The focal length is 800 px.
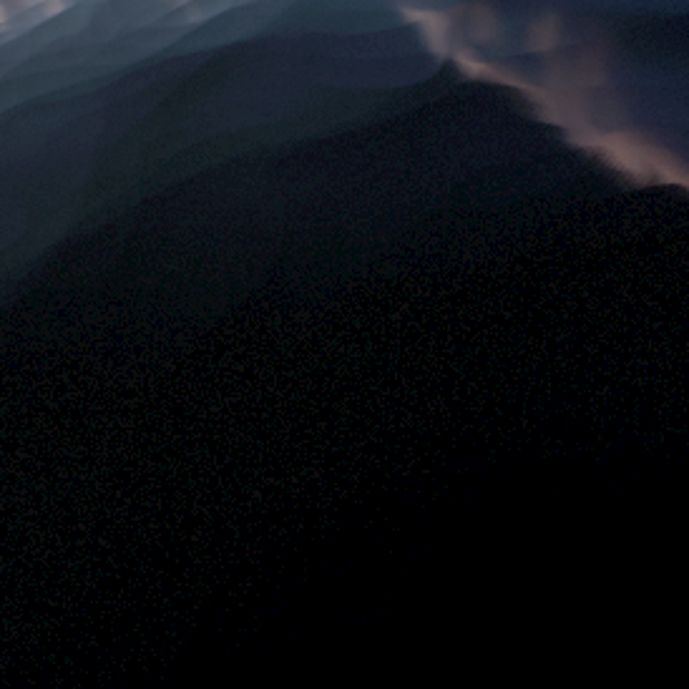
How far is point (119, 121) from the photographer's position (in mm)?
14488

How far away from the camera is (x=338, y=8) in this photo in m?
16.5

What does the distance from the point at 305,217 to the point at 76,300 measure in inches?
138

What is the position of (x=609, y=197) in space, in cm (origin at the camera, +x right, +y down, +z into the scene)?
(337, -199, 1102)

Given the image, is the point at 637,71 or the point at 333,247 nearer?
the point at 333,247

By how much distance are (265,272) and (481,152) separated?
12.6 ft

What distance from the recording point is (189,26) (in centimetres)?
1710

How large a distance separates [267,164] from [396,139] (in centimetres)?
207

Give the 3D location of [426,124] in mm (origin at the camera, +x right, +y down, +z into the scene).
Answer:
(1240, -3562, 12898)

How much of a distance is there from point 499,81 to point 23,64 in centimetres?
1073

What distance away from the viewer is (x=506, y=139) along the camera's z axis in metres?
12.3

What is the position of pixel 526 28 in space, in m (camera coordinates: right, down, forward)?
(3.20, -5.74, 14.62)

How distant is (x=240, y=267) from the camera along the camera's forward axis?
36.1ft

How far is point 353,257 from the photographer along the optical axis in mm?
10843

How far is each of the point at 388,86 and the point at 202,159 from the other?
3.52 meters

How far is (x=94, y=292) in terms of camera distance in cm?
1105

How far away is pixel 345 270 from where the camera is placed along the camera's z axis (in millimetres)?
10681

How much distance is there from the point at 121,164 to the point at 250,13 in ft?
19.2

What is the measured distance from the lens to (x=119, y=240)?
11.9 metres
